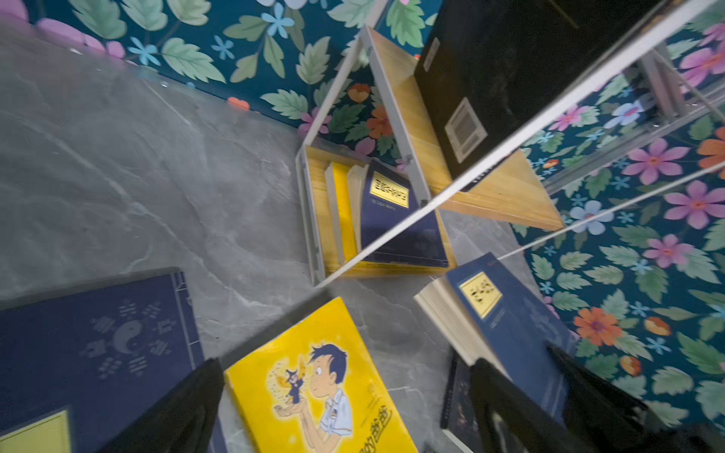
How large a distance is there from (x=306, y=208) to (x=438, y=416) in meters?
0.334

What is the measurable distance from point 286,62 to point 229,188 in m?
0.204

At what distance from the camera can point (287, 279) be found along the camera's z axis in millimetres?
321

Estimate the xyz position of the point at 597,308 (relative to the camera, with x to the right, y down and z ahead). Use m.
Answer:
(0.651, 0.192, 0.657)

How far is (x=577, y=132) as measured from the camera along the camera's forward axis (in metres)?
0.609

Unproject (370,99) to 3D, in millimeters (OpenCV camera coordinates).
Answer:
(41, -219, 456)

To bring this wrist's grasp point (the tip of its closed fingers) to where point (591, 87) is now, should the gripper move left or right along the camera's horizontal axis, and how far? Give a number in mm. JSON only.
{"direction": "right", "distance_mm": 109}

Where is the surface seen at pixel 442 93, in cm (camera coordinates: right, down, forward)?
(8.4, -11.3, 22.4)

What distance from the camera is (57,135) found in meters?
0.254

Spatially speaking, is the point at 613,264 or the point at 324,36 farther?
the point at 613,264

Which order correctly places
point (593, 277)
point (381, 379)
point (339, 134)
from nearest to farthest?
1. point (381, 379)
2. point (339, 134)
3. point (593, 277)

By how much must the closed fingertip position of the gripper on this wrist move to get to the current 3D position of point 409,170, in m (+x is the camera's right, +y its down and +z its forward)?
(0.048, -0.094, 0.102)

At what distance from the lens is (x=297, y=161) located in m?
0.407

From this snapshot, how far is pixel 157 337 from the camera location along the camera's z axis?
8.68 inches

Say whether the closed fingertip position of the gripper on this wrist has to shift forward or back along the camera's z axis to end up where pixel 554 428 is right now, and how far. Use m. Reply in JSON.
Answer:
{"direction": "back", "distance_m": 0.033}

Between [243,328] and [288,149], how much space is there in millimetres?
267

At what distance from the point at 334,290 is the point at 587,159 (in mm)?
800

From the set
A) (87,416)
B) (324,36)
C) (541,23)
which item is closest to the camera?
(541,23)

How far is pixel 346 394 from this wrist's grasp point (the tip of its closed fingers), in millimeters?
226

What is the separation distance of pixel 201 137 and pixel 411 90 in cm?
27.6

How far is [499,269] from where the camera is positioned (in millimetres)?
297

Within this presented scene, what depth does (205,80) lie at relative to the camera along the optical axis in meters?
0.385

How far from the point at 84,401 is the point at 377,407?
0.864ft

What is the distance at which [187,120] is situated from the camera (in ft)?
1.118

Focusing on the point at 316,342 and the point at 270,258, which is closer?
the point at 316,342

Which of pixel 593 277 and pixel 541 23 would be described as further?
pixel 593 277

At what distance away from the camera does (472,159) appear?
0.192 meters
